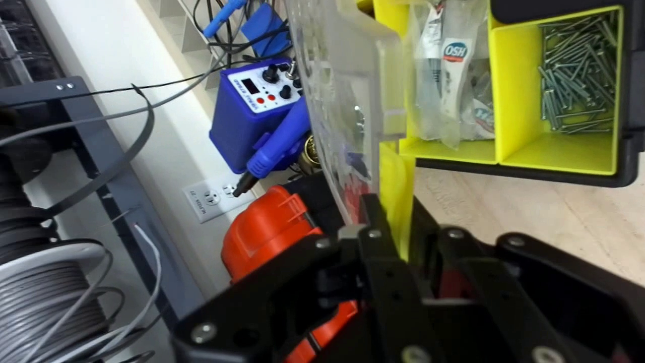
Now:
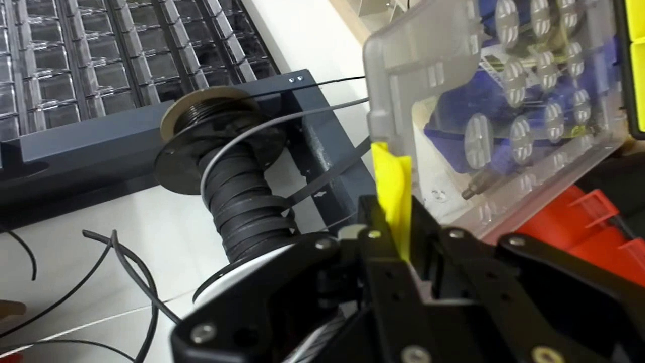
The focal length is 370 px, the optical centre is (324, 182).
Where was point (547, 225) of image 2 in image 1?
[263, 221]
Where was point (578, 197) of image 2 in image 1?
[286, 199]
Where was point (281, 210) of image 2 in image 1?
[41, 220]
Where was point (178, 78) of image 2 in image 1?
out of view
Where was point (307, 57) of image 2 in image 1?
[102, 54]
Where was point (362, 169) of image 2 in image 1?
[132, 176]
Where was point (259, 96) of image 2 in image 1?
[18, 105]
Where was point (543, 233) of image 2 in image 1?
[260, 226]
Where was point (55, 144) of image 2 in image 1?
out of view
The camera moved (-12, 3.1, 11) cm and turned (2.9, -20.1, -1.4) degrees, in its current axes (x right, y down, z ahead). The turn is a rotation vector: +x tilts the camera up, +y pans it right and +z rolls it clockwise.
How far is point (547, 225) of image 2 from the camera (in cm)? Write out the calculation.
In image 1: (263, 221)
Lens distortion: small
Corrected for the turn = (263, 221) rotated by (-2.9, 20.1, 1.4) degrees = (393, 241)
Parallax in x = 393 − 547 = -154 px
Pixels from centre = 393 − 324 = 69 px
Depth = (focal length × move right − pixels from centre × move ahead) ÷ parallax = (370 × (-12) − 69 × 11) ÷ (-154) = (-4440 − 759) ÷ (-154) = -5199 ÷ (-154) = 33.8 cm
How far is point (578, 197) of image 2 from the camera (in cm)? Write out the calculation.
In image 1: (286, 199)
Lens distortion: small
Corrected for the turn = (286, 199) rotated by (-2.9, 20.1, 1.4) degrees = (417, 219)
Parallax in x = 417 − 578 = -161 px
Pixels from centre = 417 − 324 = 93 px
Depth = (focal length × move right − pixels from centre × move ahead) ÷ parallax = (370 × (-12) − 93 × 11) ÷ (-161) = (-4440 − 1023) ÷ (-161) = -5463 ÷ (-161) = 33.9 cm
